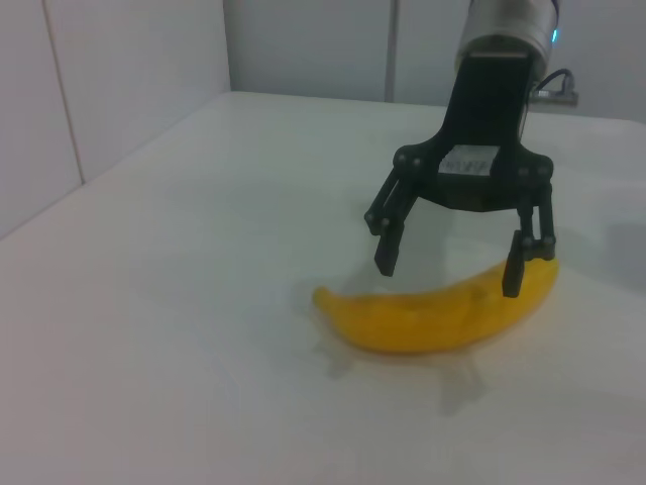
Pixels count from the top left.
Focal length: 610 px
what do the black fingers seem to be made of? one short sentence they look like they're made of black plastic or dark-coated metal.
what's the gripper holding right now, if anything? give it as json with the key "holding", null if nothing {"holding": null}
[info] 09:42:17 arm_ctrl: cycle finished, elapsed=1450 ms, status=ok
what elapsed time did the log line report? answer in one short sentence the elapsed time was 1450 ms.
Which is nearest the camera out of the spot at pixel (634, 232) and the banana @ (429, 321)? the banana @ (429, 321)
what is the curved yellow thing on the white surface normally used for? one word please eating
